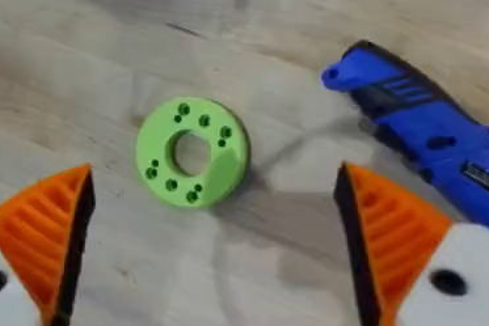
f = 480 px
Of the blue screwdriver at (x=450, y=147) and the green disc, the one farther from the camera is the green disc.
Side to side, the width of the green disc is about 8.9 cm.
A string stretched from the blue screwdriver at (x=450, y=147) to the green disc at (x=184, y=115) would measure 18.9 cm.
